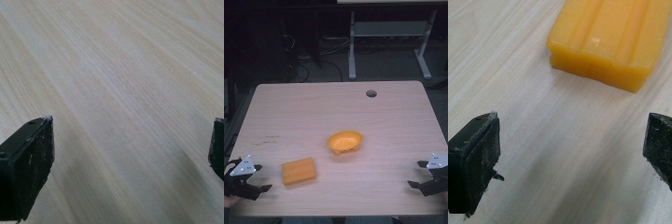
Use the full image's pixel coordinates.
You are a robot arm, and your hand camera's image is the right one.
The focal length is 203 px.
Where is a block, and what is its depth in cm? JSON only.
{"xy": [611, 39], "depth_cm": 12.9}
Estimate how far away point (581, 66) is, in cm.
14.0
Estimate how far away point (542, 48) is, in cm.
16.7
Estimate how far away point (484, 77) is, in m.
0.16
